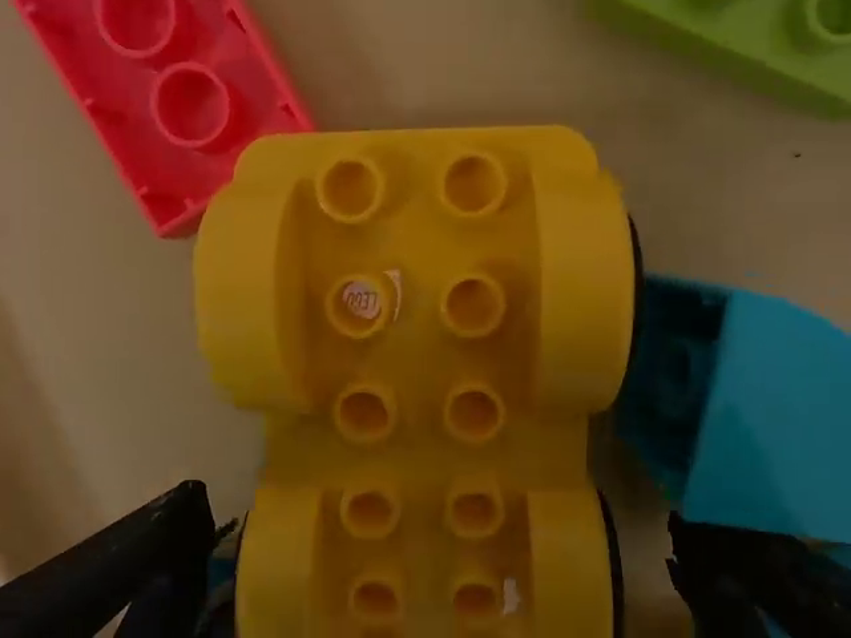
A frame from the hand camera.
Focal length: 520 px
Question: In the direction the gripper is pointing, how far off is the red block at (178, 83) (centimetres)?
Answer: 2.7 centimetres

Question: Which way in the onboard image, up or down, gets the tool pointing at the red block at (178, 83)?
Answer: Up

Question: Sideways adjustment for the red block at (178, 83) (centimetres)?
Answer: Left by 4.4 centimetres

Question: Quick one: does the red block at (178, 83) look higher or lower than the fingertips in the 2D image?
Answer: Higher

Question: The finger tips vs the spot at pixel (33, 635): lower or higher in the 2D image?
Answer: Higher

